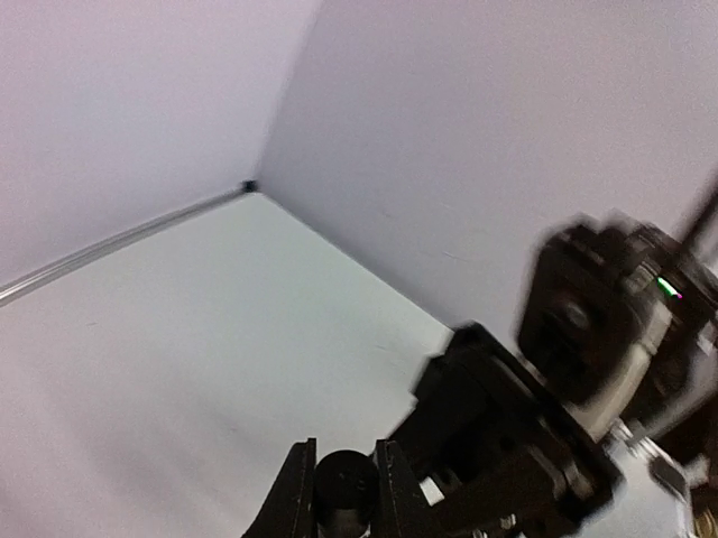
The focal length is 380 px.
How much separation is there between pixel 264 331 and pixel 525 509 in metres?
0.473

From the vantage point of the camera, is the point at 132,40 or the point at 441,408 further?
the point at 132,40

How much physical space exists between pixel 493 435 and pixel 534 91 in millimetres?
569

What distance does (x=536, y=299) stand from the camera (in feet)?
0.352

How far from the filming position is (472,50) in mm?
537

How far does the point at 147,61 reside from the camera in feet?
1.394

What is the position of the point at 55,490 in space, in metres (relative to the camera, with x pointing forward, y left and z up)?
(0.253, 0.293, -0.227)

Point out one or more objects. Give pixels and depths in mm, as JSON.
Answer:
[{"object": "cap", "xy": [342, 482], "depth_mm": 74}]

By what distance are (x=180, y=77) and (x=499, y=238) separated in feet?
1.944

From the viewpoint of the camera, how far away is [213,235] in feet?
2.144

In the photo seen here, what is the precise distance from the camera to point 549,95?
20.11 inches

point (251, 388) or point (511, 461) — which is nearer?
point (511, 461)

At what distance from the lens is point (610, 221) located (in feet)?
1.749

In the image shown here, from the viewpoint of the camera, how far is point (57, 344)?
372 millimetres

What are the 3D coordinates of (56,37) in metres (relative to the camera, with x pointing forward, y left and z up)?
(0.285, 0.325, 0.249)

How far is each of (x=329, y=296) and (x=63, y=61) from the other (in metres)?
0.540

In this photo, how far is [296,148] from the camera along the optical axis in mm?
753

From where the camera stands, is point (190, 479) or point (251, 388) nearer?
point (190, 479)
